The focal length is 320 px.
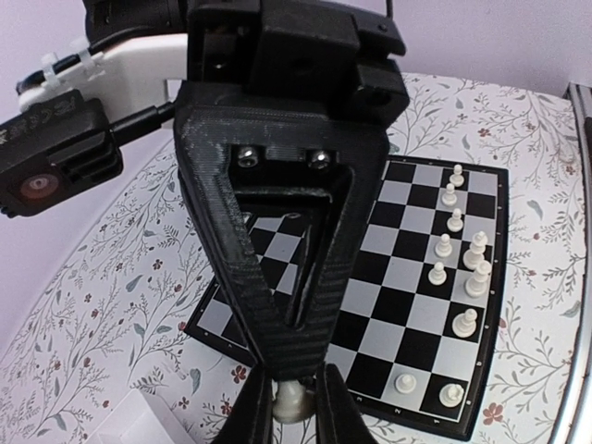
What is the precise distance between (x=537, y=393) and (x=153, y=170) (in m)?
0.648

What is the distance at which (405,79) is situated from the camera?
1.629 ft

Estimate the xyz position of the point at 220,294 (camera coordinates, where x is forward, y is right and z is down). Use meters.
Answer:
(0.316, -0.075, 0.080)

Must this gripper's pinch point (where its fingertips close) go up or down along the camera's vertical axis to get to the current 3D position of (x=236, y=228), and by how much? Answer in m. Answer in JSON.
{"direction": "up", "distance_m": 0.049}

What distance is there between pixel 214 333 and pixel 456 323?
8.69 inches

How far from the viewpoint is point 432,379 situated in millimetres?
204

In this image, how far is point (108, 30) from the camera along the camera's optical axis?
127mm

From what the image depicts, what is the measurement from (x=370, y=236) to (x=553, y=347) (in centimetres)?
20.7

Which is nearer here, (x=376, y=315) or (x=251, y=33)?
(x=251, y=33)

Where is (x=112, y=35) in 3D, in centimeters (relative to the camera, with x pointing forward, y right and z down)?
(8.2, -6.1, -6.1)

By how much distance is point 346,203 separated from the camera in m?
0.093

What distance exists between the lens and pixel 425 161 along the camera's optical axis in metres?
0.344

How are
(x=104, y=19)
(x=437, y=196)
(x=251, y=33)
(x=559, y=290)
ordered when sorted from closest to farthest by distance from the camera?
1. (x=251, y=33)
2. (x=104, y=19)
3. (x=559, y=290)
4. (x=437, y=196)

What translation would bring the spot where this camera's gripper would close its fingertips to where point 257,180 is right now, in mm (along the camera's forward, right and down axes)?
(2, -11, -63)

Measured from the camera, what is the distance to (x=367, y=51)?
0.082 meters

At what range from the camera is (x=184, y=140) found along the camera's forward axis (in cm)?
7.8

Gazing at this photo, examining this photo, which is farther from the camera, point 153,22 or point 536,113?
point 536,113

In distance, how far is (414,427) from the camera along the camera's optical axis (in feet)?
0.613

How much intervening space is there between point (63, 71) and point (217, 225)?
0.076 metres

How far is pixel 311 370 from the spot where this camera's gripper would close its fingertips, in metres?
0.013

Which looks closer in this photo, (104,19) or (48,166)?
(48,166)

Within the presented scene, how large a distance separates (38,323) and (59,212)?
0.210 m

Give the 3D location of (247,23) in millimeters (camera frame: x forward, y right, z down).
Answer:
(73, -12, -52)

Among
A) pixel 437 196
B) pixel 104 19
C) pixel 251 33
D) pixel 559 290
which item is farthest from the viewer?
pixel 437 196

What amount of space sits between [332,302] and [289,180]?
0.039 meters

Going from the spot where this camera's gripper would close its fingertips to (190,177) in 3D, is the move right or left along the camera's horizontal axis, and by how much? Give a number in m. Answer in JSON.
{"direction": "left", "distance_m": 0.028}

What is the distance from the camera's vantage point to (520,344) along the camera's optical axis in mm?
205
